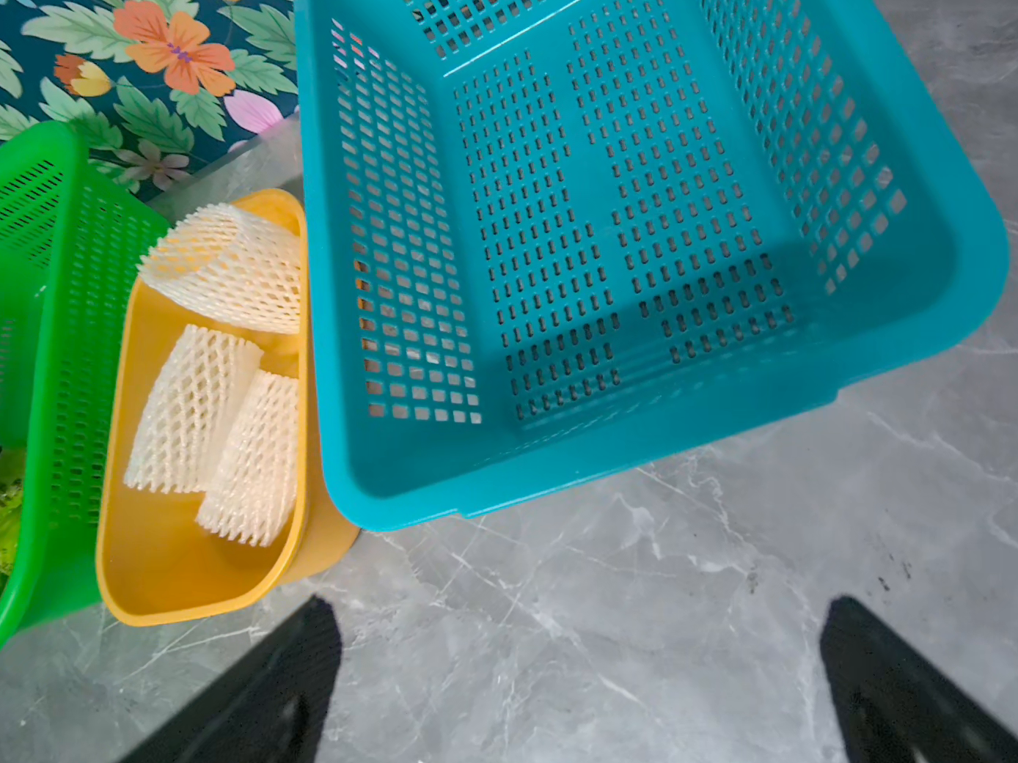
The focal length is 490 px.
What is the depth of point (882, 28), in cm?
17.6
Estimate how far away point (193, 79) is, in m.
0.42
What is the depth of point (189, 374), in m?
0.31
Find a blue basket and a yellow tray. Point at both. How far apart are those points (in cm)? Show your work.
Blue basket: pixel (603, 220), depth: about 31.5 cm
Yellow tray: pixel (183, 587), depth: about 31.5 cm
Difference across the image: about 34.7 cm
Depth difference = 31.5 - 31.5 = 0.0 cm
Total distance = sqrt(difference across the image^2 + depth difference^2) = sqrt(34.7^2 + 0.0^2) = 34.7 cm
